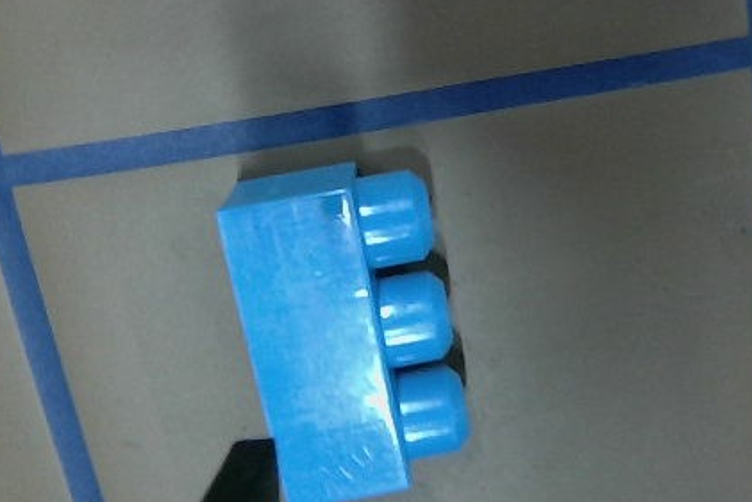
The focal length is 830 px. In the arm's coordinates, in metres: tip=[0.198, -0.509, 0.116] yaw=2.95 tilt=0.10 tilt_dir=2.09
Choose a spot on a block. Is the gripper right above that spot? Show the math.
Block: pixel (347, 345)
Going straight down, the gripper lands at: (486, 274)
Offset right in the image ≈ -0.041 m
Offset up in the image ≈ -0.008 m
Image right, in the arm's axes = (cos(yaw), sin(yaw)) = (cos(2.95), sin(2.95)) = (-0.982, 0.190)
Image up, in the arm's axes = (-sin(yaw), cos(yaw)) = (-0.190, -0.982)
Move = offset right · image right + offset up · image up = -0.041 · (-0.982, 0.190) + (-0.008) · (-0.190, -0.982) = (0.042, 0.000) m
New position = tip + move = (0.198, -0.509) + (0.042, 0.000) = (0.240, -0.509) m
Distance to move = √(0.042² + 0.000²) = 0.042 m
Lined up (within 0.02 m)? 0.042 ≥ 0.02, so no
